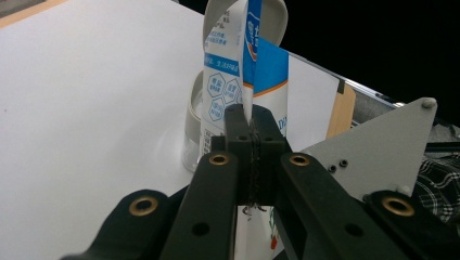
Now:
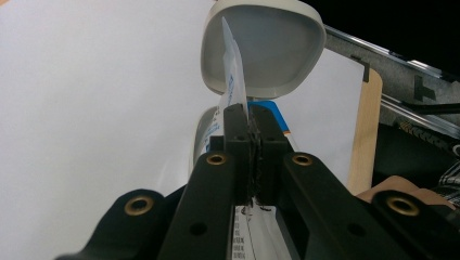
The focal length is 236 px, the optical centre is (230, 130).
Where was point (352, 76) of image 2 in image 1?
[327, 85]
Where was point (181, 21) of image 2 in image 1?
[189, 31]
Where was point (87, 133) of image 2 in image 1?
[102, 101]
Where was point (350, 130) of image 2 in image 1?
[324, 125]
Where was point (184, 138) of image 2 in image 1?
[182, 113]
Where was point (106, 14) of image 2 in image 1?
[129, 21]
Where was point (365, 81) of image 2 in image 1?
[339, 92]
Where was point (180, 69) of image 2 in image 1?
[184, 65]
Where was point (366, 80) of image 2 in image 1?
[340, 92]
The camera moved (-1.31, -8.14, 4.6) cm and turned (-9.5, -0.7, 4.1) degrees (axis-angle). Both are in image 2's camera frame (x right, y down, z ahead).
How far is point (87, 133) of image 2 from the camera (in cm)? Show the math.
Match in image 1: (102, 101)
Lens distortion: small
Corrected for the turn = (102, 101) rotated by (9.5, 0.7, -4.1) degrees = (99, 70)
Parallax in y = 70 - 133 = -63 px
Pixels from centre = 70 - 130 = -60 px
Depth = (focal length * move down - pixels from centre * move ahead) / parallax = (236 * (-8.14) - (-60) * 4.6) / (-63) = (-1921.04 - (-276)) / (-63) = -1645.04 / (-63) = 26.1 cm
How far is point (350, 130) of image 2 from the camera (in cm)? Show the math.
Match in image 1: (324, 125)
Lens distortion: small
Corrected for the turn = (324, 125) rotated by (9.5, 0.7, -4.1) degrees = (327, 78)
Parallax in y = 78 - 130 = -52 px
Pixels from centre = 78 - 130 = -52 px
Depth = (focal length * move down - pixels from centre * move ahead) / parallax = (236 * (-8.14) - (-52) * 4.6) / (-52) = (-1921.04 - (-239.2)) / (-52) = -1681.84 / (-52) = 32.3 cm
